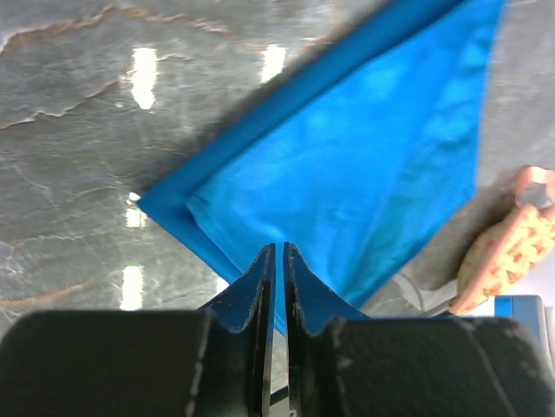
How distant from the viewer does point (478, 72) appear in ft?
0.798

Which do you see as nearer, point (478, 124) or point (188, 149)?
point (188, 149)

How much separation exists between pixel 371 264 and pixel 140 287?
7.91 inches

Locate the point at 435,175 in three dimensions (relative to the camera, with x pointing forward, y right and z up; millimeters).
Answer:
(291, 132, 30)

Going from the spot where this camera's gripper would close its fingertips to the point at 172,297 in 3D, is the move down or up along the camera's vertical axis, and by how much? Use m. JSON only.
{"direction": "down", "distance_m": 0.029}

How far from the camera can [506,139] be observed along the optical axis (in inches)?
13.90

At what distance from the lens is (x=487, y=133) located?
0.319m

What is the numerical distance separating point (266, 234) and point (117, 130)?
3.95 inches

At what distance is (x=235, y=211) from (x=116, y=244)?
5.8 cm

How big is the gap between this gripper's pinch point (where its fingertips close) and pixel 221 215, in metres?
0.040

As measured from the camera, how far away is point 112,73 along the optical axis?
115mm

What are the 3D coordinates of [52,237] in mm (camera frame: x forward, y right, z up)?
(131, -90, -11)

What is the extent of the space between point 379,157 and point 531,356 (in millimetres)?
205

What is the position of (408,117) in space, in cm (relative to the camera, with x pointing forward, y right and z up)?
(22.2, 8.3, 6.0)

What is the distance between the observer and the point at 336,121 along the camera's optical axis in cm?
18.5

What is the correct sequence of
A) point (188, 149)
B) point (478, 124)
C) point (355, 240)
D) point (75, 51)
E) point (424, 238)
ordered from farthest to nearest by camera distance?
point (424, 238), point (478, 124), point (355, 240), point (188, 149), point (75, 51)

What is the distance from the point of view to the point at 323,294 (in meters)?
0.092

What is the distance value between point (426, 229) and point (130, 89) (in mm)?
297

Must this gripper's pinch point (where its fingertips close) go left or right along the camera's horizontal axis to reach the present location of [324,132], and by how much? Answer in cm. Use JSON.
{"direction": "right", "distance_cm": 2.5}

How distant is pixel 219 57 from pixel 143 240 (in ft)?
0.285

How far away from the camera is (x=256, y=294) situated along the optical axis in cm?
9.3

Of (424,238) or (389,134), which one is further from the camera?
(424,238)

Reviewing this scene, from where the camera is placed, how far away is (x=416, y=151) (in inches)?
9.95

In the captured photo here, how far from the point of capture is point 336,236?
24.5cm

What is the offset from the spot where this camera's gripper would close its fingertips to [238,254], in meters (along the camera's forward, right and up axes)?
(0.044, -0.024, -0.007)

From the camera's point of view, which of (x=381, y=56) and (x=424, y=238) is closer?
(x=381, y=56)

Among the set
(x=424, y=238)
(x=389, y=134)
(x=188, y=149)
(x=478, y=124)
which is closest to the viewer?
(x=188, y=149)
